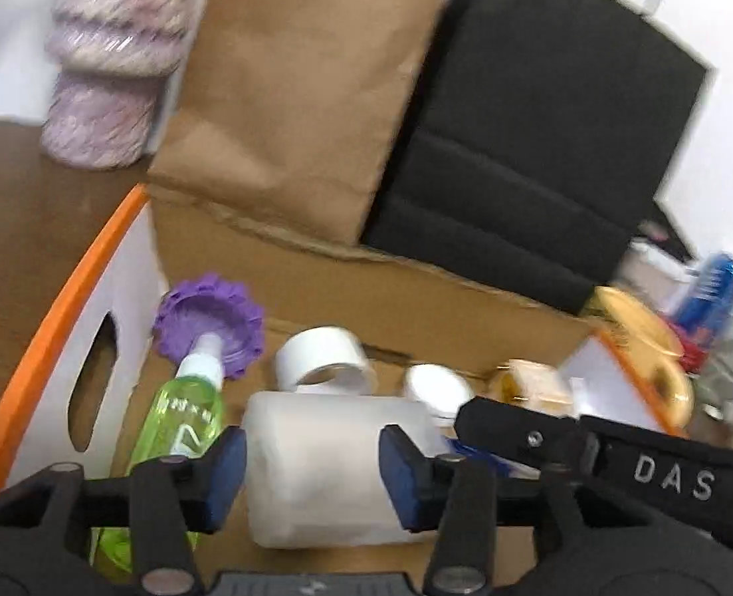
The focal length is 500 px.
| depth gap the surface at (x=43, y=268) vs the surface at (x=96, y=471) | 0.105 meters |
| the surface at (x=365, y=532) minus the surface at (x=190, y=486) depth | 0.080 meters |
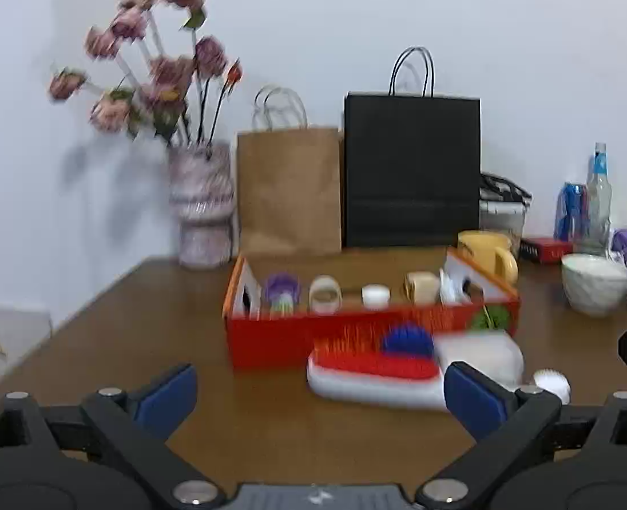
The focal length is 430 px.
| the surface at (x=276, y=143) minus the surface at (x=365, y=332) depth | 0.378 meters |
